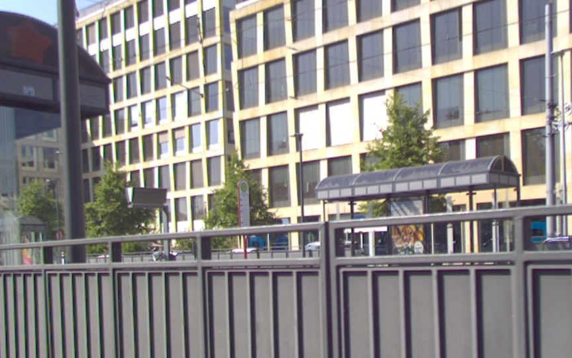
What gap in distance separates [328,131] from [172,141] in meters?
32.5

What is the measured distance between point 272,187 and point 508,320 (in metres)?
37.2

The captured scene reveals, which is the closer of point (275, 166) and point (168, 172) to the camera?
point (275, 166)

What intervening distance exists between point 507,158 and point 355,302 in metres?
24.1

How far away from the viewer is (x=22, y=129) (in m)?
7.90

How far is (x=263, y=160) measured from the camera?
1922 inches

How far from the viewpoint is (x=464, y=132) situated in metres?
38.1

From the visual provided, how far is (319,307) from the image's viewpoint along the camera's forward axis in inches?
634

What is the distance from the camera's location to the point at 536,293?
1823 mm

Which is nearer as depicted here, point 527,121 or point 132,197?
point 132,197

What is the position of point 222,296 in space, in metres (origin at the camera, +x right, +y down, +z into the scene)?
(-1.79, 3.22, 18.50)

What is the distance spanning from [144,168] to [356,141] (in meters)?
38.7

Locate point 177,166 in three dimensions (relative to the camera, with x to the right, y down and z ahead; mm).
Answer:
(-11790, -1166, 72730)

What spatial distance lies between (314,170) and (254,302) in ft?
94.5

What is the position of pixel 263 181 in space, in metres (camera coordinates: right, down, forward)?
(-1.61, 0.20, 48.78)

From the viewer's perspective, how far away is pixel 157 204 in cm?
2704

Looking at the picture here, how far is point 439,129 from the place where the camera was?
39.6 metres

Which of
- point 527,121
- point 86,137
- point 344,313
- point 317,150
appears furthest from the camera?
point 317,150

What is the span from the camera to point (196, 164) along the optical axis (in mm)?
70743

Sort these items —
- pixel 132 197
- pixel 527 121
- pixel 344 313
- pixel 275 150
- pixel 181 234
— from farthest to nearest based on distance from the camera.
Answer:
pixel 181 234
pixel 275 150
pixel 527 121
pixel 132 197
pixel 344 313

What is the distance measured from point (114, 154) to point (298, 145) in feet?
205

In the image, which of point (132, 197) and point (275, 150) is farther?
point (275, 150)

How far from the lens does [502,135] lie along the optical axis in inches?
1450
